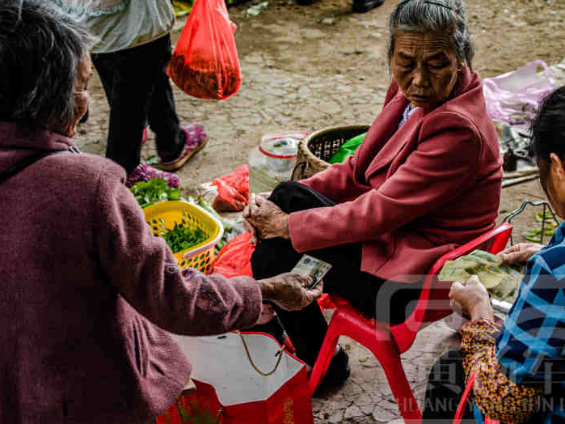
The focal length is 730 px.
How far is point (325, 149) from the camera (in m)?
3.471
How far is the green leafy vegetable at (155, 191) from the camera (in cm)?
350.2
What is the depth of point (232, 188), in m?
4.082
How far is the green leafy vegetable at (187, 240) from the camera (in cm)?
312.9
